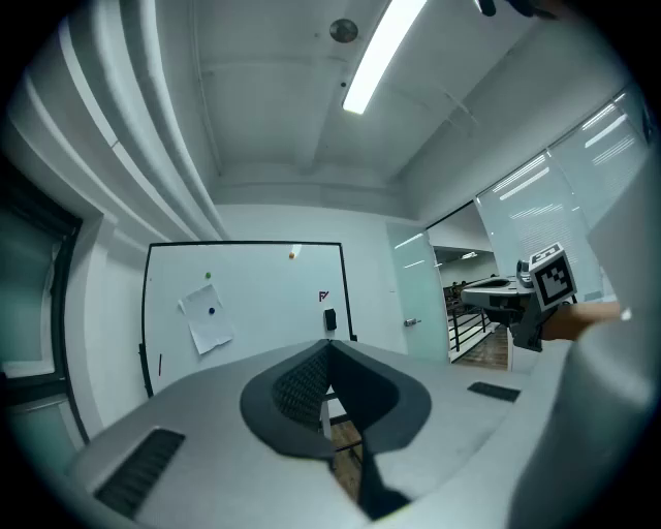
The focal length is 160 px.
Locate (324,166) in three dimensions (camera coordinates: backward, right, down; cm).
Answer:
(-230.8, -8.2, -160.2)

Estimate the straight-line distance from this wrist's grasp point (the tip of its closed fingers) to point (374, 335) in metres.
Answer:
1.775

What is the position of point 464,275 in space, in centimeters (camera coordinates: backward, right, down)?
(-309.5, 325.4, 26.0)

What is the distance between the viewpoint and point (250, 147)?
167.0cm

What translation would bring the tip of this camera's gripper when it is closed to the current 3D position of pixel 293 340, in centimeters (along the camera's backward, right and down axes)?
(-64.8, -19.6, 34.4)

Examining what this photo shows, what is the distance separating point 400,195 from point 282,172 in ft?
7.111

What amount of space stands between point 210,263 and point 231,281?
161 millimetres

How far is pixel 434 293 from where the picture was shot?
6.788ft

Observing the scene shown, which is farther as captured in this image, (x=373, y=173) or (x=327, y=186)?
(x=373, y=173)

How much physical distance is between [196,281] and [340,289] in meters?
0.801

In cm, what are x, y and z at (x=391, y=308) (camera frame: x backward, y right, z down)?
(-180.2, 76.1, 53.8)

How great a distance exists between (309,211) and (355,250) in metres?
0.751

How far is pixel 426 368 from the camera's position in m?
0.062

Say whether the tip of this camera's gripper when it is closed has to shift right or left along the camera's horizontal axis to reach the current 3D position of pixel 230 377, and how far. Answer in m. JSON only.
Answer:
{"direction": "left", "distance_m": 0.053}

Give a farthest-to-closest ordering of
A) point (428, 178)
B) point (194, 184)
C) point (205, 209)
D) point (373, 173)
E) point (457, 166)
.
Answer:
point (373, 173)
point (428, 178)
point (457, 166)
point (205, 209)
point (194, 184)

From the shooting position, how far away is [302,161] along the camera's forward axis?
1986 millimetres

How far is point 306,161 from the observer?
6.569 ft

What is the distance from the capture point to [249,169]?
6.238 feet

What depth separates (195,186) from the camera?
67.1cm

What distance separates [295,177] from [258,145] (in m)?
0.688

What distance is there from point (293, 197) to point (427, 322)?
8.300 feet

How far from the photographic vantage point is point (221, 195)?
1699 millimetres

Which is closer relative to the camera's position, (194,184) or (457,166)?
(194,184)

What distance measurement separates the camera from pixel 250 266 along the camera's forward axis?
31.10 inches

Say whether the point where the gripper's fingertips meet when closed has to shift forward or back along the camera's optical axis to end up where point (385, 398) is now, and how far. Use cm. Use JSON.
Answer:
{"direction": "back", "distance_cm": 5.3}

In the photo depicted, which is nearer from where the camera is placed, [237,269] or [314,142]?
[237,269]

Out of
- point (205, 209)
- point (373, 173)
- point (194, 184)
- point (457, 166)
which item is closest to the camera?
point (194, 184)
